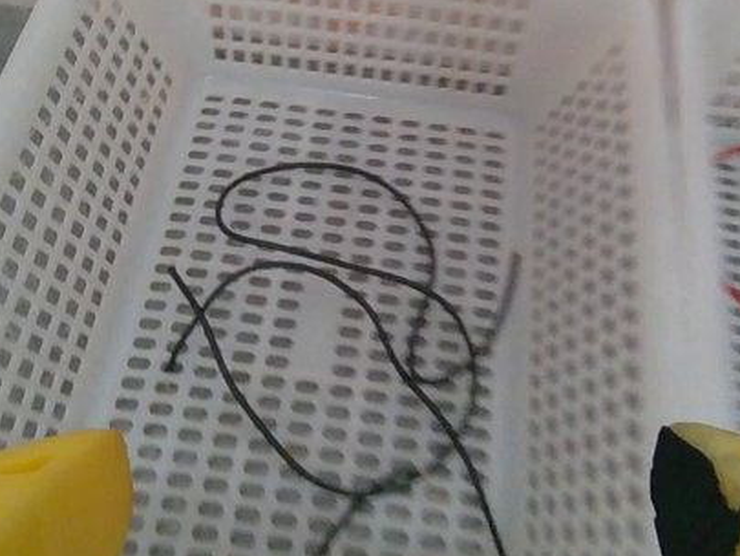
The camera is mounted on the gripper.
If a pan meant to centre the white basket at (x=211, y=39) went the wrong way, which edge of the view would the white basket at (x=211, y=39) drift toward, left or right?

Left

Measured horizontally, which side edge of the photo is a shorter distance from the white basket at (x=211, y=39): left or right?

Left

